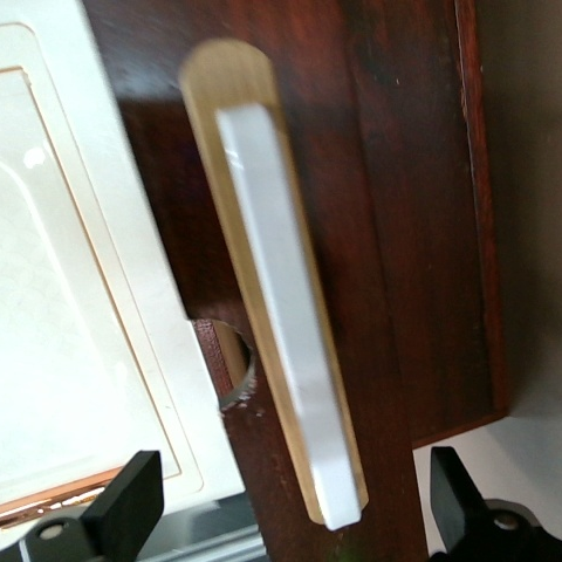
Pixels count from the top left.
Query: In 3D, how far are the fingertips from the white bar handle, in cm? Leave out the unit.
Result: 5.2
